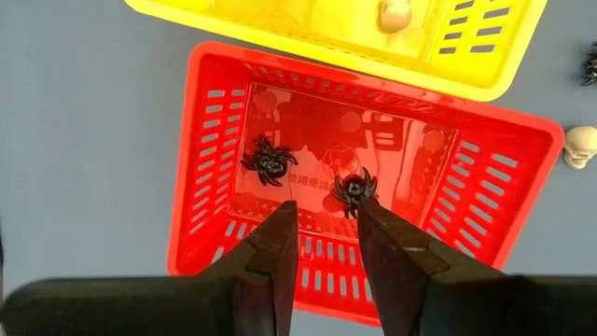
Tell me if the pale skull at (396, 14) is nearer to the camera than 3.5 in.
no
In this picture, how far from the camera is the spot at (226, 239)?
It's roughly 7.0 in from the lens.
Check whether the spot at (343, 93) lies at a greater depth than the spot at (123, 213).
no
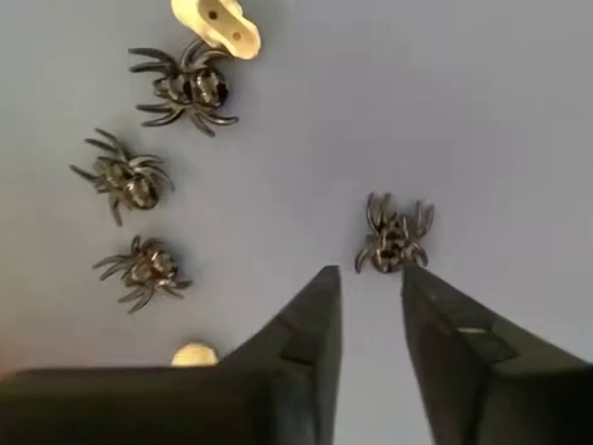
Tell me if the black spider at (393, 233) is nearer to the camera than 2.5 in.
no
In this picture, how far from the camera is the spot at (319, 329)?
It's roughly 2.7 in from the lens.
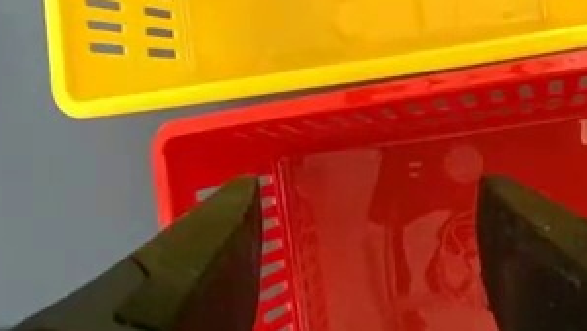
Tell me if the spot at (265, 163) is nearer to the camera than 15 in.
yes
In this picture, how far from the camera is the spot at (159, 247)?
It's roughly 3.0 in from the lens.
